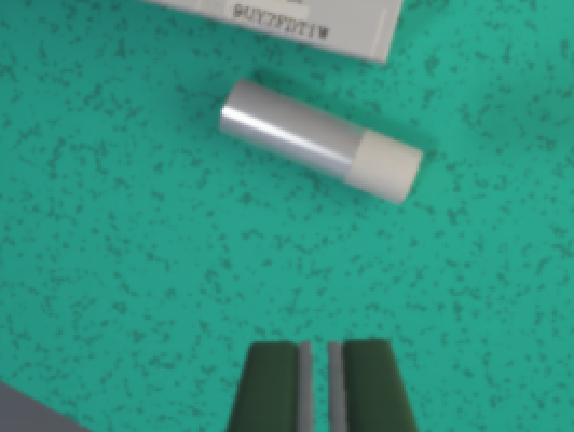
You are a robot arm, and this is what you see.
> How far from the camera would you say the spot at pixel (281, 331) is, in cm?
26.9 centimeters
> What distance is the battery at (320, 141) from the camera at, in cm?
23.0 centimeters
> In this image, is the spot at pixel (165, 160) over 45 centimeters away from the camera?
No
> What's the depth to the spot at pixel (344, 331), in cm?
26.6 centimeters
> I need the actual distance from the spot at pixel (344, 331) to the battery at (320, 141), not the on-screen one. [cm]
8.0 centimeters
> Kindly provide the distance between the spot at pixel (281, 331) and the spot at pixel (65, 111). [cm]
11.9 centimeters
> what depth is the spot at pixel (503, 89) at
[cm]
23.9 centimeters
